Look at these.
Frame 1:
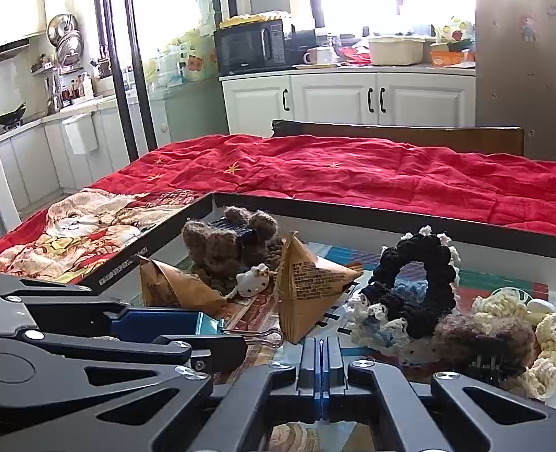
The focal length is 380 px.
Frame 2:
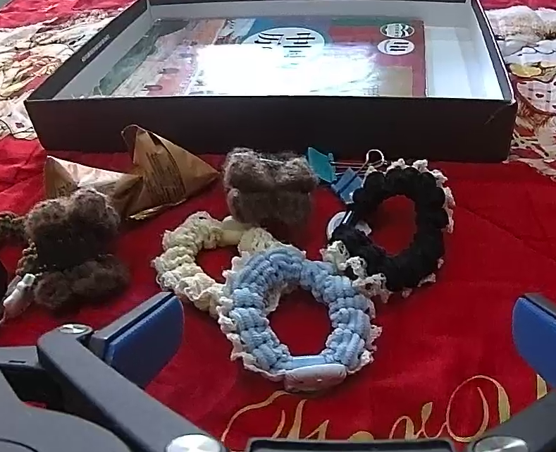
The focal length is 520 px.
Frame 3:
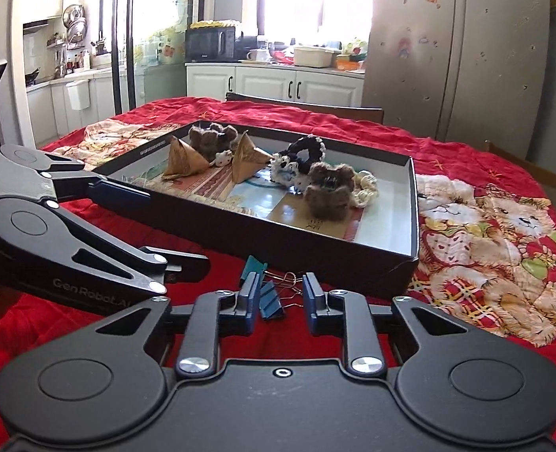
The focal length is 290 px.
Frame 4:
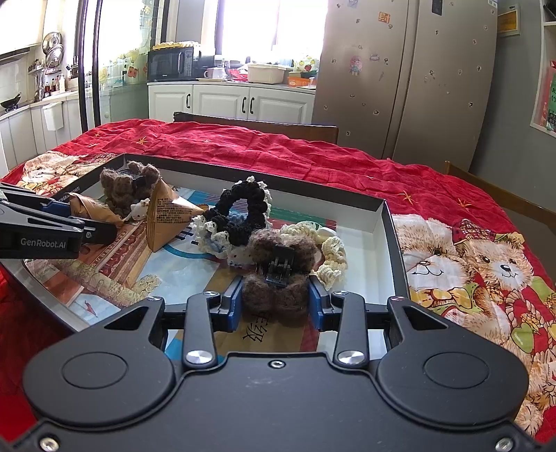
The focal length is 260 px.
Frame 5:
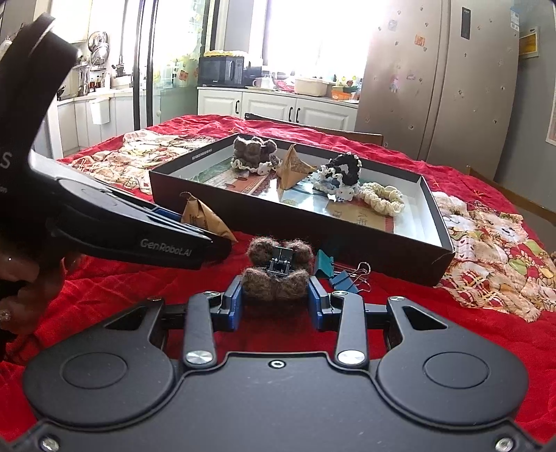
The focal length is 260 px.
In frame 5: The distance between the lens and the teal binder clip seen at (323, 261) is 21.6 centimeters.
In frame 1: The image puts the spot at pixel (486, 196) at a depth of 33.3 centimeters.
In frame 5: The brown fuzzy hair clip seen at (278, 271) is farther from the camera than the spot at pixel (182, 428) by 10.7 centimeters.
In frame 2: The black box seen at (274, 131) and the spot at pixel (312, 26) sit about 19.0 centimeters from each other.
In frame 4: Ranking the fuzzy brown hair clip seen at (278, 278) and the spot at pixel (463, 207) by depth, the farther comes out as the spot at pixel (463, 207).
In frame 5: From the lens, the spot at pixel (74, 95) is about 260.5 centimeters away.
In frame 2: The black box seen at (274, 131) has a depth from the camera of 30.3 centimeters.
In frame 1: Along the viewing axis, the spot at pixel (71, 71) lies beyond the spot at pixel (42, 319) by 313.8 centimeters.
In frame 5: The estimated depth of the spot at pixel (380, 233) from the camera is 19.8 centimeters.
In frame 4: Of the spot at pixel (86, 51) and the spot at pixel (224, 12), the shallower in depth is the spot at pixel (86, 51).
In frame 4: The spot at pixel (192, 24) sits 170.1 centimeters from the camera.
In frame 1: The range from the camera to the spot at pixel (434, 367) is 17.0 centimeters.
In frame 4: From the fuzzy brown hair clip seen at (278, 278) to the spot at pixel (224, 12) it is 242.5 centimeters.
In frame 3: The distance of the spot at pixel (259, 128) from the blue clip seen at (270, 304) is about 28.5 centimeters.
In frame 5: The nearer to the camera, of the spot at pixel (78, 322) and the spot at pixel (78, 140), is the spot at pixel (78, 322).
